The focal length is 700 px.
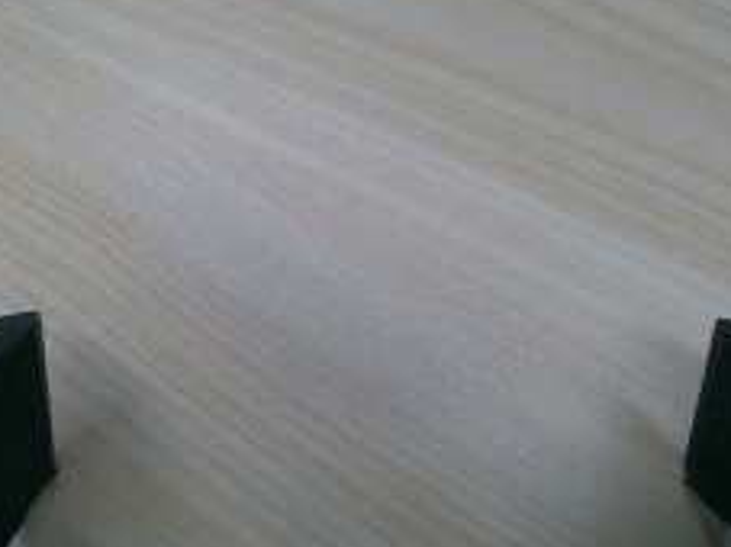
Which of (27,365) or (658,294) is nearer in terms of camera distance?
(27,365)

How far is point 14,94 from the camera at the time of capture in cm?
12.7

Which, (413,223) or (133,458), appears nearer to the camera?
(133,458)

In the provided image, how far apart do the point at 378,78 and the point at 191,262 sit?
0.170ft

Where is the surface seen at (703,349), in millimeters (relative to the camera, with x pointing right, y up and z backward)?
(52, -12, -113)

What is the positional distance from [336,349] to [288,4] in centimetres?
7.7

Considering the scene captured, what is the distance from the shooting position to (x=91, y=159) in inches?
4.77

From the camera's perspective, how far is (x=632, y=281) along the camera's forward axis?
0.385ft

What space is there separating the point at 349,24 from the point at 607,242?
6.6cm

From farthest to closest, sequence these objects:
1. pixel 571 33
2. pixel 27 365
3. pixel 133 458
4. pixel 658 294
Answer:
pixel 571 33
pixel 658 294
pixel 133 458
pixel 27 365

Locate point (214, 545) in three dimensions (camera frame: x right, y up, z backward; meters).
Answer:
(-0.020, -0.037, -0.092)

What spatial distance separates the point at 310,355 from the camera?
0.349 ft

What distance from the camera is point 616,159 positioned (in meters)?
0.130

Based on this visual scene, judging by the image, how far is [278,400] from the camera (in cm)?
10.2

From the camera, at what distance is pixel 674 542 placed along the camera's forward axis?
9.8 cm

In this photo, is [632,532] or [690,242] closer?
[632,532]

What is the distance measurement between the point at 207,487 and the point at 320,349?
0.087ft

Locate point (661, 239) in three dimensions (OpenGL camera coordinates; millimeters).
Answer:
(49, 6, -122)

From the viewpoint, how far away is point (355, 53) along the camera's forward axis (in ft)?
0.453

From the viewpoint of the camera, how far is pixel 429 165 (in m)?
0.126

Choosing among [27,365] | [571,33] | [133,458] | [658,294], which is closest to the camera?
[27,365]
